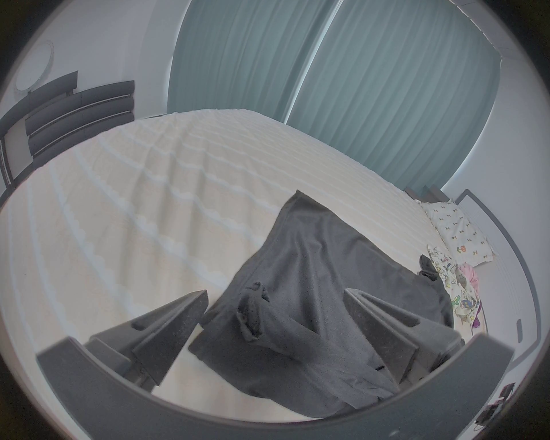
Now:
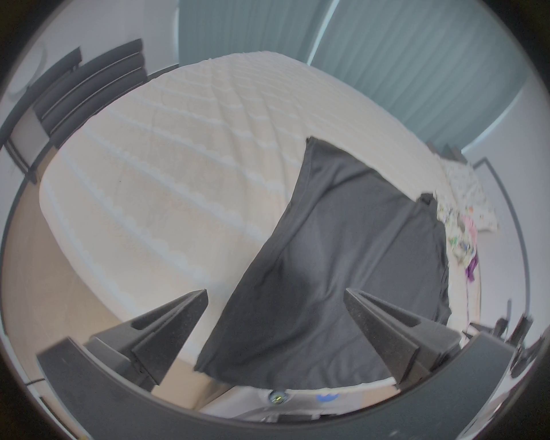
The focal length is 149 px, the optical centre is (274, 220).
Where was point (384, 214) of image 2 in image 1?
hidden
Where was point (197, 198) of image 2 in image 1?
[73, 331]
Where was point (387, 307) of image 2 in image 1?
on the gripper
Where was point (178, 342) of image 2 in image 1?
on the gripper
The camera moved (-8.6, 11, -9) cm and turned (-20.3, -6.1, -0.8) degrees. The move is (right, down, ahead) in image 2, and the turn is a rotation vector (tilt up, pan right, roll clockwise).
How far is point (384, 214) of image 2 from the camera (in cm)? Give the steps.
Match in image 1: hidden, so can't triangulate
Depth ≈ 26.5 cm
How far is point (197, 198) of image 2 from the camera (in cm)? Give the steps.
Match in image 1: (73, 331)
Lens distortion: too large to triangulate
Depth ≈ 18.3 cm
